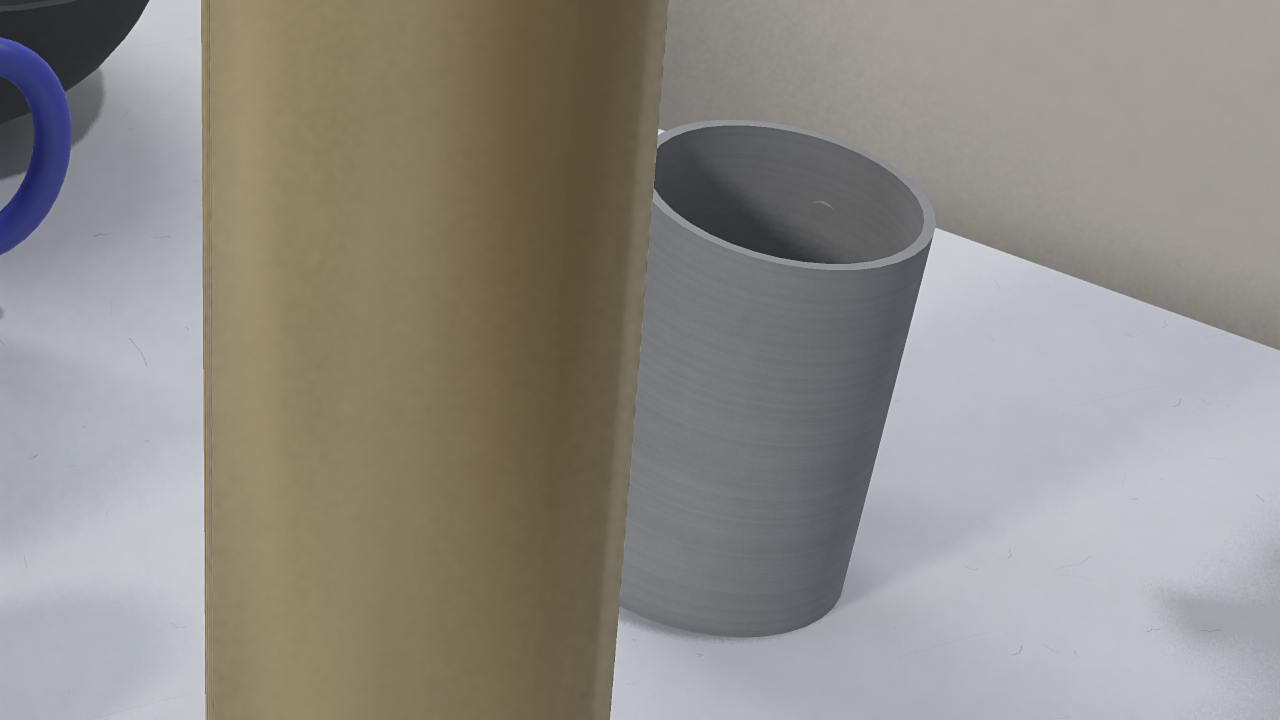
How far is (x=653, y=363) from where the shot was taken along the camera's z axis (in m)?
1.083

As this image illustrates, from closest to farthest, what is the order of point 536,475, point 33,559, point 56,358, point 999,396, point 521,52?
point 521,52 < point 536,475 < point 33,559 < point 56,358 < point 999,396

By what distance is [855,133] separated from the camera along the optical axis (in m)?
1.606

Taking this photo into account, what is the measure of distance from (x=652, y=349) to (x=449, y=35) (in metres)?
0.517

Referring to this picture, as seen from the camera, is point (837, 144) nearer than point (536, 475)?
No

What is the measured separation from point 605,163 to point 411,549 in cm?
6.9

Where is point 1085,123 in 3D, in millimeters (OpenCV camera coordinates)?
(160, -85, 1570)

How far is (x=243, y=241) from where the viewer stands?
23.87 inches

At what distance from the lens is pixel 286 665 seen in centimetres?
65.2

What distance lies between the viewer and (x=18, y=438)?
3.700 ft

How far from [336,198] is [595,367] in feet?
0.175

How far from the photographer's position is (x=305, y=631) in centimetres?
64.5

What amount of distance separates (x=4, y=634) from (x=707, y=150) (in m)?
0.218

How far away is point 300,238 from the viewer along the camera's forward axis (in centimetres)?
59.6

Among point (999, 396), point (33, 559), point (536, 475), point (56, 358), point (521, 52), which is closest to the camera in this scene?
point (521, 52)

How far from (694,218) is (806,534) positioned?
3.49 inches

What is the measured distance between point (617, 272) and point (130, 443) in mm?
539

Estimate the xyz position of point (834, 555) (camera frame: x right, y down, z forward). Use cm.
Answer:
(5.0, 5.0, 111.7)

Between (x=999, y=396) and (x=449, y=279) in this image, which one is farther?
(x=999, y=396)

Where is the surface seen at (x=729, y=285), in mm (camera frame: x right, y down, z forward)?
(22, -18, 1063)

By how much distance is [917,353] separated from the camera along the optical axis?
126.0cm

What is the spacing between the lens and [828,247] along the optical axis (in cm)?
113.2

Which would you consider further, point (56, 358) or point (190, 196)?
point (190, 196)
